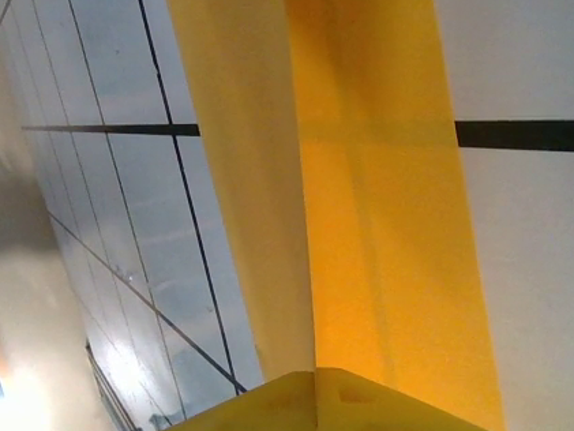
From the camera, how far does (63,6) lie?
0.267 m

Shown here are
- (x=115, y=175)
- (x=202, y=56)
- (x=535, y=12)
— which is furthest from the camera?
(x=115, y=175)

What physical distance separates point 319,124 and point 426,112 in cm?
2.8

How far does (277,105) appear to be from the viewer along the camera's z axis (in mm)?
118

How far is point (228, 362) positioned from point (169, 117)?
96 millimetres

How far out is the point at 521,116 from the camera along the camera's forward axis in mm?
69

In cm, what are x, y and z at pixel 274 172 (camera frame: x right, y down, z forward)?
(-0.3, -1.0, 12.9)

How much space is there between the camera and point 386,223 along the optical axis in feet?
0.323

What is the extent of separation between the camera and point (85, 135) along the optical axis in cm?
31.9

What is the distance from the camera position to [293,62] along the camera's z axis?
107 millimetres

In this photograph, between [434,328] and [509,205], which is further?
[434,328]

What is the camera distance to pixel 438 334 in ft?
0.315

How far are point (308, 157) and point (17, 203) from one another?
665mm

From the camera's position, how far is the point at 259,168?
0.442 ft

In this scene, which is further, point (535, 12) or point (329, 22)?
point (329, 22)

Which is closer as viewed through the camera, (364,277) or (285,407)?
(285,407)

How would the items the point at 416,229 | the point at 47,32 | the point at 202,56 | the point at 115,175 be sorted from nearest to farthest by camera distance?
1. the point at 416,229
2. the point at 202,56
3. the point at 115,175
4. the point at 47,32

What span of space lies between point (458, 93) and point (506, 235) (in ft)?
0.071

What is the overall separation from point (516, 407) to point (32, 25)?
376mm

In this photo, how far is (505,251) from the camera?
0.078 metres

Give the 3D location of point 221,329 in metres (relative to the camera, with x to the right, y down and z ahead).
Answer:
(-0.025, 0.043, 0.207)

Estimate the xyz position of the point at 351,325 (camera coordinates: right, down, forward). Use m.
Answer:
(0.014, 0.024, 0.120)

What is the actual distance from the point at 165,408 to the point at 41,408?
0.461 metres
